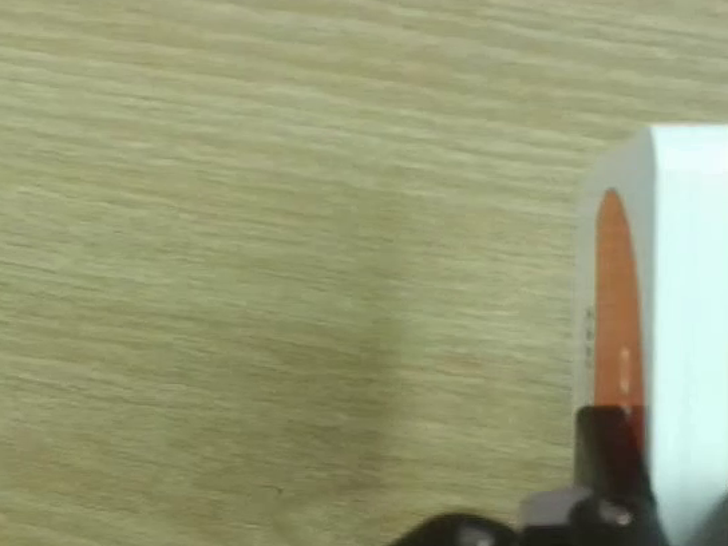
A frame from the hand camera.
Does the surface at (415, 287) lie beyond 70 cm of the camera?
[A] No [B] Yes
A
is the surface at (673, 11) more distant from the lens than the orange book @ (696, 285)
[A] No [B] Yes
B
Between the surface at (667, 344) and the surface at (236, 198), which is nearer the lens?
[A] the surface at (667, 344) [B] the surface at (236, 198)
A
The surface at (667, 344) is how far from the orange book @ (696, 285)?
0.9 cm
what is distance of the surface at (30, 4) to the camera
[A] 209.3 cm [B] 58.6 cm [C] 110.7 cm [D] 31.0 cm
D
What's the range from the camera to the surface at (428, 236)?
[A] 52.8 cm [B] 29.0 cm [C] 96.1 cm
B
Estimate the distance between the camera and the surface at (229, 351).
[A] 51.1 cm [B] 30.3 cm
B
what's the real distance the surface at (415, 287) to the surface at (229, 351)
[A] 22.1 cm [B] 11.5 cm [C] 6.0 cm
C
